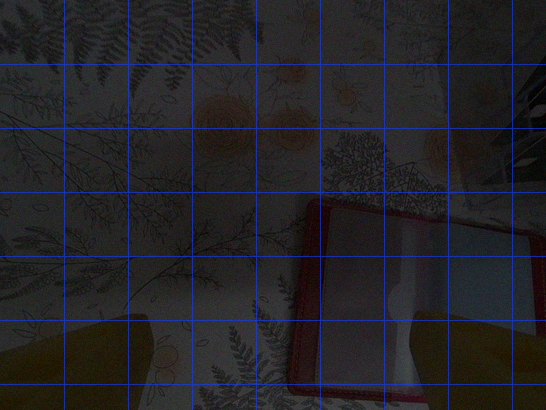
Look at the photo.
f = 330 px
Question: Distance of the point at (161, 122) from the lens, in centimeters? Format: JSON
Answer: {"value_cm": 19.1}

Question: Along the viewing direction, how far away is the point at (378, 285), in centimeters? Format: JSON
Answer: {"value_cm": 19.3}

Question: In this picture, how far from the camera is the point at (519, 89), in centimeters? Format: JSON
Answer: {"value_cm": 17.0}

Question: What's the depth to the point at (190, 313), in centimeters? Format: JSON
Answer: {"value_cm": 17.5}

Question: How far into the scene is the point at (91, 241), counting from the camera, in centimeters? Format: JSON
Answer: {"value_cm": 17.4}

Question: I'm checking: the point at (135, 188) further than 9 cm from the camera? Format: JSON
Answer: {"value": true}

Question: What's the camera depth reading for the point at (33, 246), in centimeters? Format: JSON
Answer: {"value_cm": 16.9}

